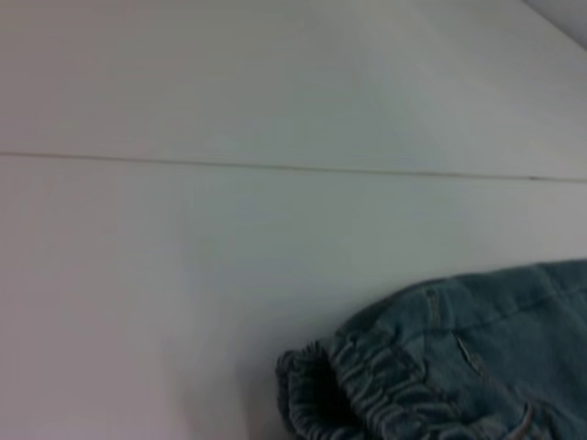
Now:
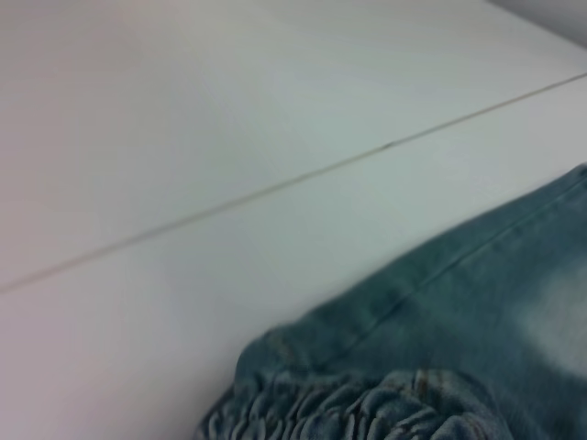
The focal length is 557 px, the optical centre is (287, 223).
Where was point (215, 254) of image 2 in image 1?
[370, 210]
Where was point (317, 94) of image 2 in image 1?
[479, 120]
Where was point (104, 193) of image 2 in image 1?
[285, 130]
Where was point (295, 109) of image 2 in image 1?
[458, 124]
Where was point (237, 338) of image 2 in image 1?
[378, 281]
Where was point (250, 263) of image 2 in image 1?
[399, 229]
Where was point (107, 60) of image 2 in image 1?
[304, 30]
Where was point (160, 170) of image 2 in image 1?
[333, 129]
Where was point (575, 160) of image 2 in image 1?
out of view
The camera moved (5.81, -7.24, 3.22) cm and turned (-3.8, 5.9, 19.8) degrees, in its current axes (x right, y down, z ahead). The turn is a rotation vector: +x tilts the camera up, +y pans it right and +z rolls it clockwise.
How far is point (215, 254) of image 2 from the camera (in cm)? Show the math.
Same point in image 1: (370, 210)
Lens distortion: small
Without the rotation = (370, 210) rotated by (3.8, -5.9, -19.8) degrees = (298, 156)
Disparity in y = 156 − 254 = -98 px
Pixels from centre = 156 − 223 = -67 px
Depth = (focal length × move down − pixels from centre × move ahead) ÷ disparity = (557 × (-7.24) − (-67) × 3.22) ÷ (-98) = (-4032.68 − (-215.74)) ÷ (-98) = -3816.94 ÷ (-98) = 38.9 cm
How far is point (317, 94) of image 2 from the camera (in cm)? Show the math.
Same point in image 1: (479, 120)
Lens distortion: small
Without the rotation = (479, 120) rotated by (3.8, -5.9, -19.8) degrees = (369, 36)
Disparity in y = 36 − 94 = -58 px
Pixels from centre = 36 − 223 = -187 px
Depth = (focal length × move down − pixels from centre × move ahead) ÷ disparity = (557 × (-7.24) − (-187) × 3.22) ÷ (-58) = (-4032.68 − (-602.14)) ÷ (-58) = -3430.54 ÷ (-58) = 59.1 cm
